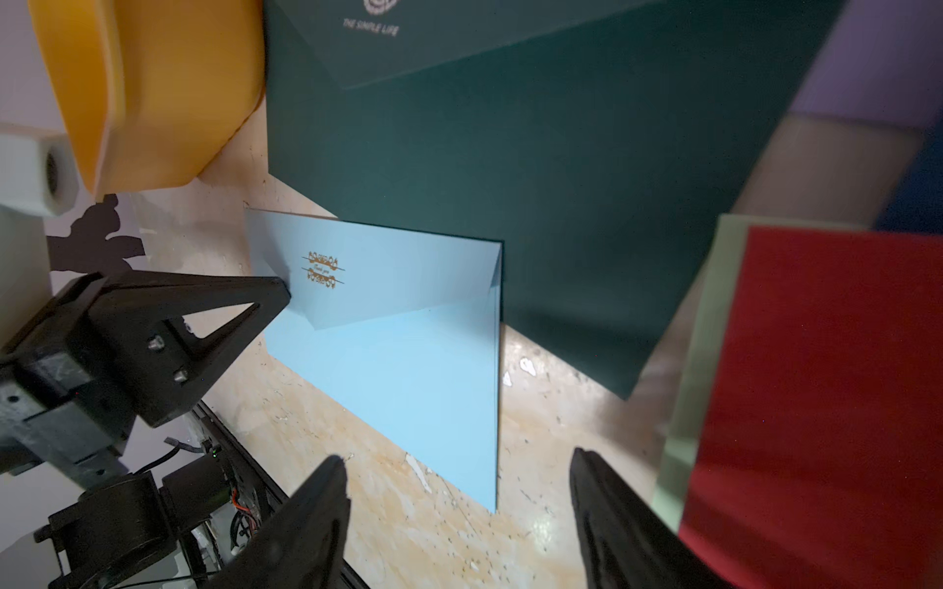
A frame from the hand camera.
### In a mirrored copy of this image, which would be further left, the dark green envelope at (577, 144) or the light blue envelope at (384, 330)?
the dark green envelope

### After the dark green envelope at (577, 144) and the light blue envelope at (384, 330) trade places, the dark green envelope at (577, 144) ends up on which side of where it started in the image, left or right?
left

